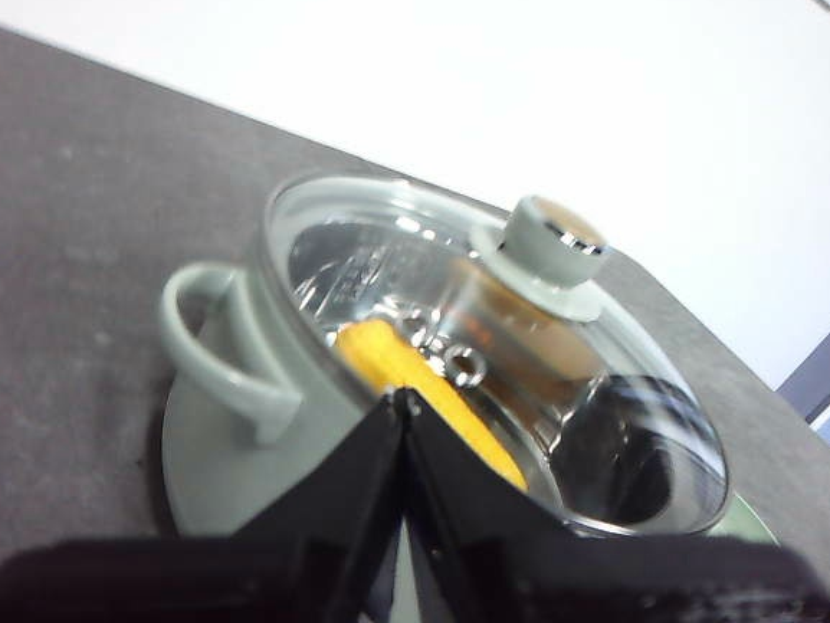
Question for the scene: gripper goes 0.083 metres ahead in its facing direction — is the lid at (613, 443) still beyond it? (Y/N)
Y.

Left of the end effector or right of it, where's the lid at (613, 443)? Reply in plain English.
Horizontally, the lid at (613, 443) is offset from the gripper to the right.

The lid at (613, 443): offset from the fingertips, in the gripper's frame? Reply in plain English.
Using the gripper's own axes, the move from the fingertips to the lid at (613, 443) is 11.6 centimetres right, 13.9 centimetres down and 19.0 centimetres forward.

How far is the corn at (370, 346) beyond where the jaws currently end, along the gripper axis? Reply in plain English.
Along the gripper's pointing direction, the corn at (370, 346) lies ahead of the fingertips by 18.7 centimetres.

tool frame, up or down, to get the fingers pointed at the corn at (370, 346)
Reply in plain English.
In the gripper's own frame, the vertical direction toward the corn at (370, 346) is down.

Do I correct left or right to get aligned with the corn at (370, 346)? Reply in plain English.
The lateral correction needed for the corn at (370, 346) is to the left.

